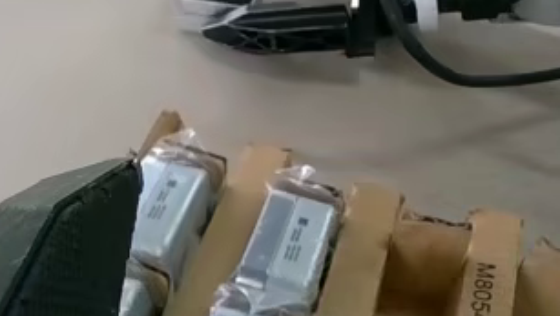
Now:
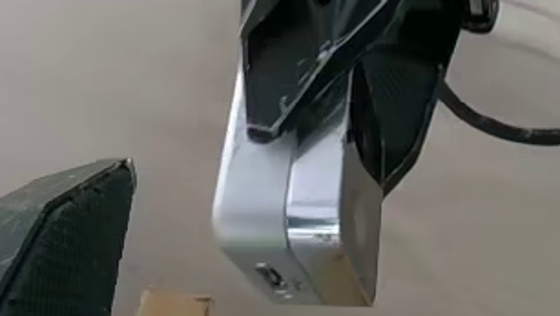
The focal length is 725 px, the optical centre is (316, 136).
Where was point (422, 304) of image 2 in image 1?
[476, 179]
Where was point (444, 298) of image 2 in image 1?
[496, 176]
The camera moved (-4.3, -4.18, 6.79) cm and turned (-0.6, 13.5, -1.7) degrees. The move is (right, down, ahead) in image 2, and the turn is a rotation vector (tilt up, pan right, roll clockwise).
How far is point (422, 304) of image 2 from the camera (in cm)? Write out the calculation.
Same point in image 1: (476, 179)
Lens distortion: small
With the camera's turn undone = (476, 179) rotated by (0.6, -13.5, 1.7) degrees = (301, 173)
Shift in y = 173 - 304 = -131 px
Pixels from centre = 173 - 136 = 37 px
Depth = (focal length × move down - pixels from centre × move ahead) / shift = (725 × (-4.18) - 37 × 6.79) / (-131) = (-3030.5 - 251.23) / (-131) = -3281.73 / (-131) = 25.1 cm
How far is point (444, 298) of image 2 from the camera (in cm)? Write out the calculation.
Same point in image 1: (496, 176)
Lens distortion: small
With the camera's turn undone = (496, 176) rotated by (0.6, -13.5, 1.7) degrees = (320, 170)
Shift in y = 170 - 298 = -128 px
Pixels from centre = 170 - 136 = 34 px
Depth = (focal length × move down - pixels from centre × move ahead) / shift = (725 × (-4.18) - 34 × 6.79) / (-128) = (-3030.5 - 230.86) / (-128) = -3261.36 / (-128) = 25.5 cm
